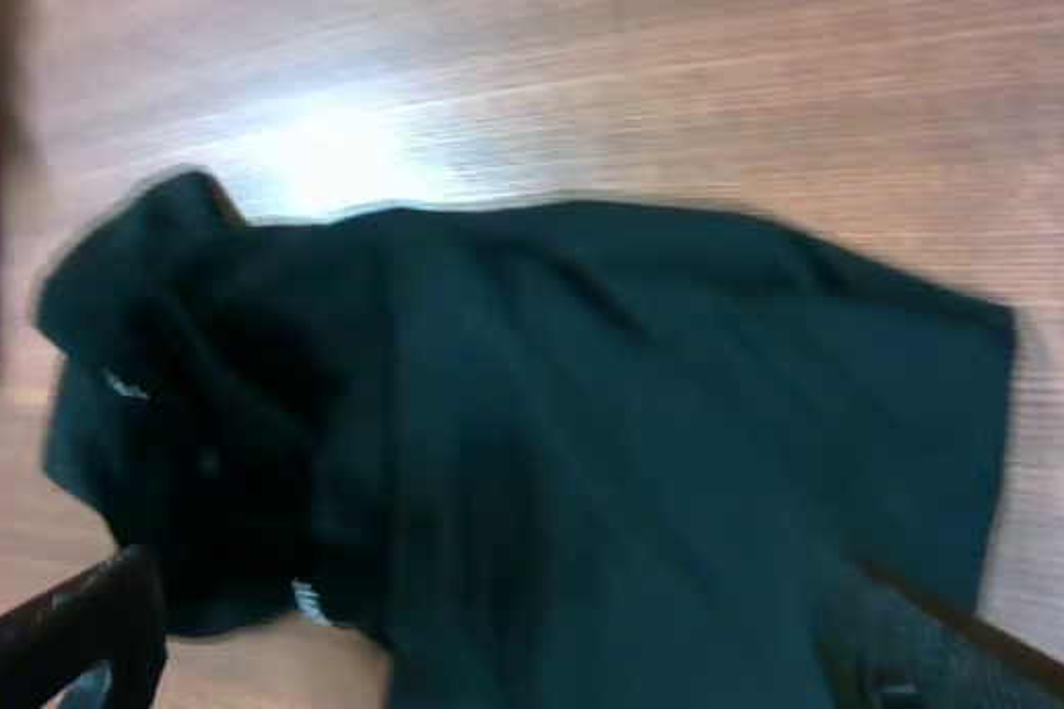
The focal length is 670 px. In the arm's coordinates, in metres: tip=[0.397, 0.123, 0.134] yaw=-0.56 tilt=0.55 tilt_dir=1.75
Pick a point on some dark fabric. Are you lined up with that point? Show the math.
Dark fabric: at (557, 423)
Going straight down, the gripper lands at: (663, 432)
Gap right in the picture ≈ -0.034 m
Gap up in the picture ≈ 0.001 m
Picture right, in the arm's axes = (cos(yaw), sin(yaw)) = (cos(-0.56), sin(-0.56)) = (0.847, -0.531)
Picture up, in the arm's axes = (-sin(yaw), cos(yaw)) = (0.531, 0.847)
Move = gap right · picture right + gap up · picture up = -0.034 · (0.847, -0.531) + 0.001 · (0.531, 0.847) = (-0.028, 0.019) m
Target = tip + move = (0.397, 0.123) + (-0.028, 0.019) = (0.369, 0.142) m
Distance to move = √((-0.028)² + 0.019²) = 0.034 m
Lined up (within 0.02 m)? 0.034 ≥ 0.02, so no
